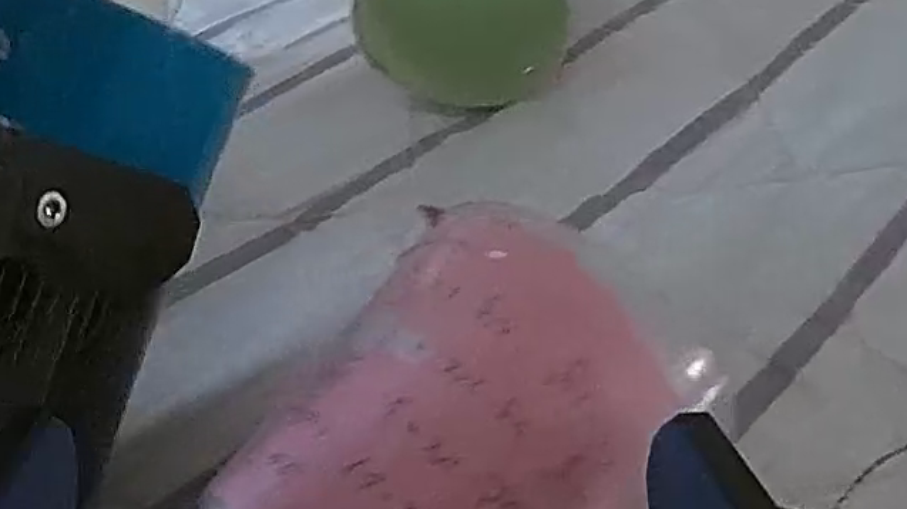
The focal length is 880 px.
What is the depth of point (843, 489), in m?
0.145
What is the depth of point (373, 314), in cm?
14.0
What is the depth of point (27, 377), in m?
0.143
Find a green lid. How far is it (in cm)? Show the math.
Position in the image: (463, 14)
Edge pixels: (355, 15), (567, 15)
Size in the image = 567 − 355 = 212 px
Real size ≈ 6.3 cm
Depth = focal length × real size ÷ size in the image = 880 × 6.3 ÷ 212 = 26.2 cm
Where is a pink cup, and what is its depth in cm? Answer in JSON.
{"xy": [447, 496], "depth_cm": 11.3}
